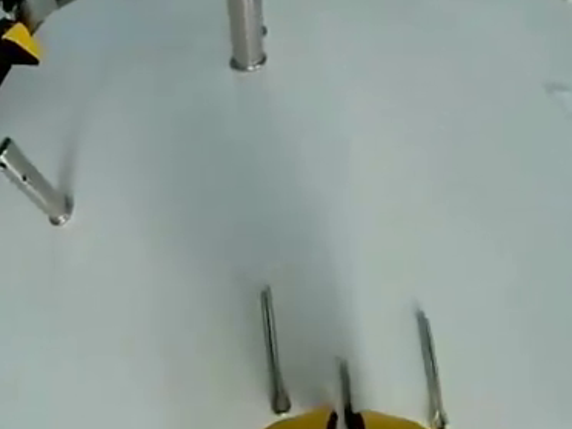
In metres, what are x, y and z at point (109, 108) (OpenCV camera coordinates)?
(-0.127, -0.080, 0.203)

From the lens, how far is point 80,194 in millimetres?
167

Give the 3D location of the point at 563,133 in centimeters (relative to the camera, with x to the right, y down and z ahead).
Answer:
(22.1, -8.0, 19.2)

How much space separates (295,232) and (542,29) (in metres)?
0.477

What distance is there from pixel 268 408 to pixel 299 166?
0.378 ft

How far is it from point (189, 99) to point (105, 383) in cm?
17.0

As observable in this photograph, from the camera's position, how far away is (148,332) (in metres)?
0.129

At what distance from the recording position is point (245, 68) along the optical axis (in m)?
0.212

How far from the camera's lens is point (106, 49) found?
0.251 metres

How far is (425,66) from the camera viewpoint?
216 millimetres

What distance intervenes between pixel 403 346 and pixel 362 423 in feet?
0.150

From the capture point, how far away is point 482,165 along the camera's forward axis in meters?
0.169

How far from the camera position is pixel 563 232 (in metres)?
0.147

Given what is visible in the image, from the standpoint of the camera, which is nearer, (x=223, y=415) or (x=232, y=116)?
(x=223, y=415)

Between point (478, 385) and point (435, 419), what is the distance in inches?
1.03

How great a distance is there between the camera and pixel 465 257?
141mm

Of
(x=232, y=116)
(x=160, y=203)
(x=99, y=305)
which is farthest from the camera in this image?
(x=232, y=116)

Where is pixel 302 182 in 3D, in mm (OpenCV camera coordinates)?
(8, -16, 163)

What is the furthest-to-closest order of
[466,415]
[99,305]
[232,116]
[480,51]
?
[480,51] > [232,116] > [99,305] > [466,415]

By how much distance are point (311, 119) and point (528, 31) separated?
36.3 centimetres

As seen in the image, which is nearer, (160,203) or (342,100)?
(160,203)

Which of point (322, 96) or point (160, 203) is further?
point (322, 96)

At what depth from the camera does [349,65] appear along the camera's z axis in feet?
0.697
